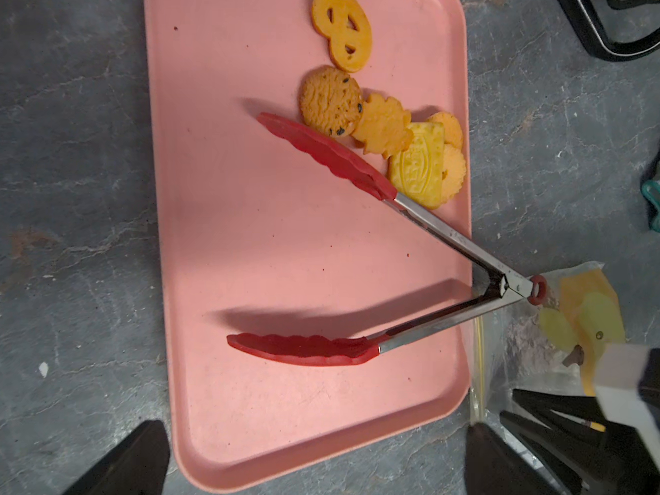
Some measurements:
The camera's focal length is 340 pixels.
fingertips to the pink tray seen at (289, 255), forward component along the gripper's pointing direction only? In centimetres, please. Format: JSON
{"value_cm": 12.6}
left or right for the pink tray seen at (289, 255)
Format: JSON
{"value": "left"}
